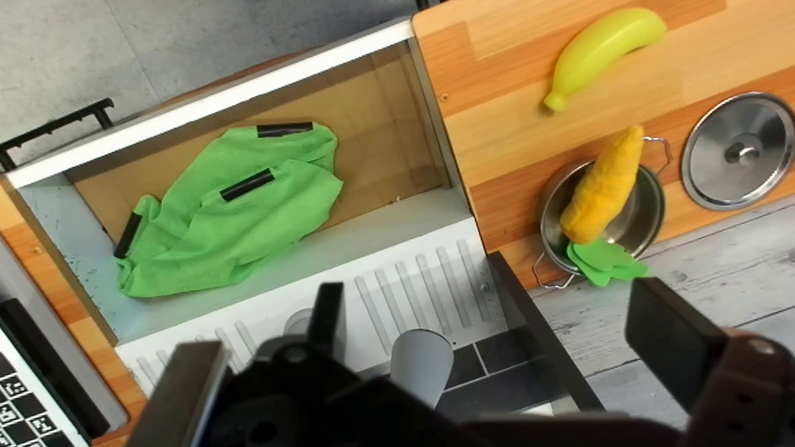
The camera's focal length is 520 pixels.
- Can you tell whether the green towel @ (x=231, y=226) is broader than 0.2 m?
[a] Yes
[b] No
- b
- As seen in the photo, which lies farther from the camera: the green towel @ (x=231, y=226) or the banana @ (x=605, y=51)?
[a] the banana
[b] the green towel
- b
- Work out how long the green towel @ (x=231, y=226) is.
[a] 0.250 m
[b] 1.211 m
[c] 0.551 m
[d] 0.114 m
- a
